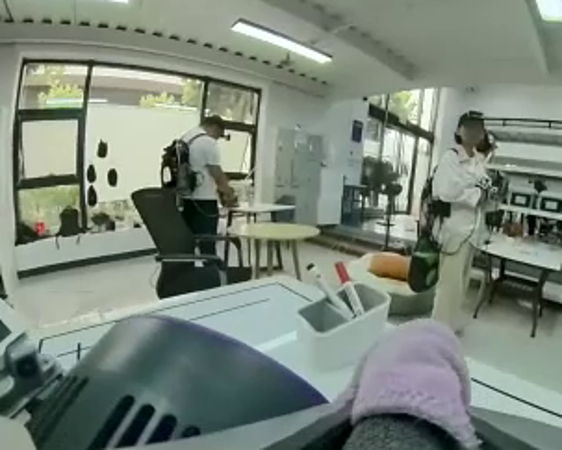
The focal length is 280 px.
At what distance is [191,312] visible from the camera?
0.581 m

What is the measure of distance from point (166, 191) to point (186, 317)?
5.145 ft

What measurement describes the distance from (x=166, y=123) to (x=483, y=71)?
454.0cm

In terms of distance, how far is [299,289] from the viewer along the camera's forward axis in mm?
667

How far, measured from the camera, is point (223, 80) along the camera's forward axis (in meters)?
4.606

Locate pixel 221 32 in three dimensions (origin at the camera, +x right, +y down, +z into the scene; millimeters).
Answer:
(-937, -2491, 3628)

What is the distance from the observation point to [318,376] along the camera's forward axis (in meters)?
0.355

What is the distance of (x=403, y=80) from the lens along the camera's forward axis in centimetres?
384.0

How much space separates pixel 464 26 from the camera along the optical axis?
88.00 inches

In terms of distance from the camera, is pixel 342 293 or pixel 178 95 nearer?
pixel 342 293

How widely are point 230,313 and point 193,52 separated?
14.863 ft

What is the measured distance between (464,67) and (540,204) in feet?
7.149

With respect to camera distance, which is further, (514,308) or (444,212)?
(514,308)

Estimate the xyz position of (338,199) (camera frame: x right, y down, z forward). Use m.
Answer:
(1.091, -0.523, 5.509)

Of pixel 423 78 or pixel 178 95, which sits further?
pixel 178 95

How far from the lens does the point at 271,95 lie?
15.835ft

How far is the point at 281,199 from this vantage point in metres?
4.805

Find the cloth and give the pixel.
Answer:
(412,412)
